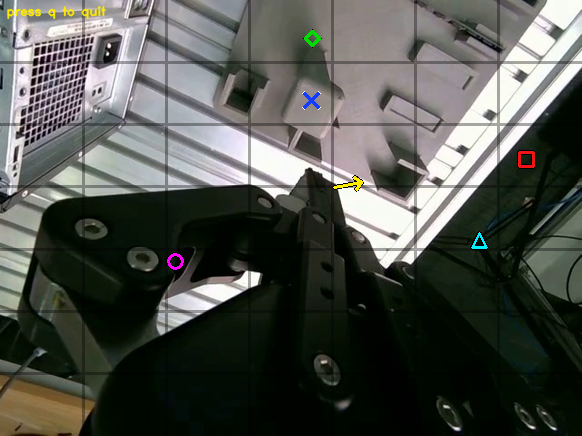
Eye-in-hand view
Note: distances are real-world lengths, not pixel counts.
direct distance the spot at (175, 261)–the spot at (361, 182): 12.8 inches
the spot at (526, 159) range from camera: 48.1 inches
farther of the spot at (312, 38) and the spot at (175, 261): the spot at (312, 38)
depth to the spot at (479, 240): 50.2 inches
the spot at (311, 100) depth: 7.8 inches
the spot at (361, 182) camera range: 15.1 inches
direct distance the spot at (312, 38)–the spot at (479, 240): 47.1 inches
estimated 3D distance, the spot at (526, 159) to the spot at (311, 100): 51.4 inches
